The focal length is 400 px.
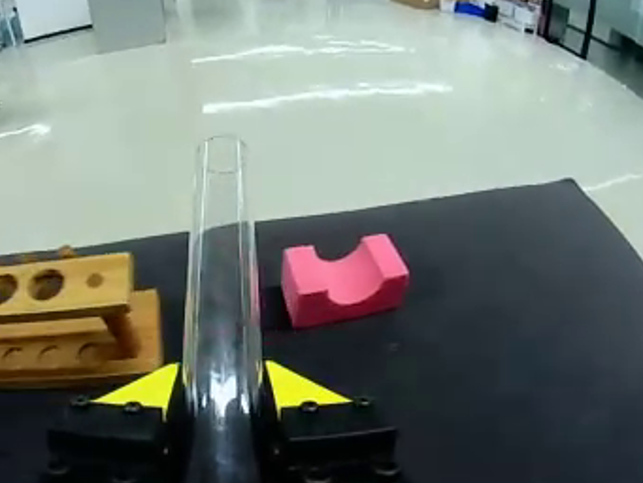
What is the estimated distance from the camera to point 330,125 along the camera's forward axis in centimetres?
218.3

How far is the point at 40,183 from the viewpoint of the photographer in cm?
155.2

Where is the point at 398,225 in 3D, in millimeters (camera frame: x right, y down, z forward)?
(71, -14, 360)

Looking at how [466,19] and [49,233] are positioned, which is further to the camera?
[466,19]

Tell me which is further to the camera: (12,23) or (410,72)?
(12,23)

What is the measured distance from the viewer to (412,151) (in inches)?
81.80

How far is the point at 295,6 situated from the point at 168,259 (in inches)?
193.27

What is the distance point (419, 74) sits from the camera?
2.960 metres

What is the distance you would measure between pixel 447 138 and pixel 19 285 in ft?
7.697

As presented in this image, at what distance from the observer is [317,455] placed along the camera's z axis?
0.236 ft

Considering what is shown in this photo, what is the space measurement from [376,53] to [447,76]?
66.3 cm

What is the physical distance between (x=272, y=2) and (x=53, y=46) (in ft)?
8.891

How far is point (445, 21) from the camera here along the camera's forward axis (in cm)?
455.6

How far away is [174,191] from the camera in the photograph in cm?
162.3

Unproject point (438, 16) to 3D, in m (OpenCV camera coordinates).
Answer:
(1.795, -3.056, 4.785)

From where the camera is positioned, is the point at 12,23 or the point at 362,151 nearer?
the point at 362,151

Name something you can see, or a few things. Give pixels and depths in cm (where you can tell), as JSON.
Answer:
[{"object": "clear glass test tube", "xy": [215, 257]}, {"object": "wooden test tube rack", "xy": [4, 317], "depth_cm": 15.0}, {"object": "pink block", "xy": [344, 278], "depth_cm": 27.5}]

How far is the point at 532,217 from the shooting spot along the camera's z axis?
0.397 meters
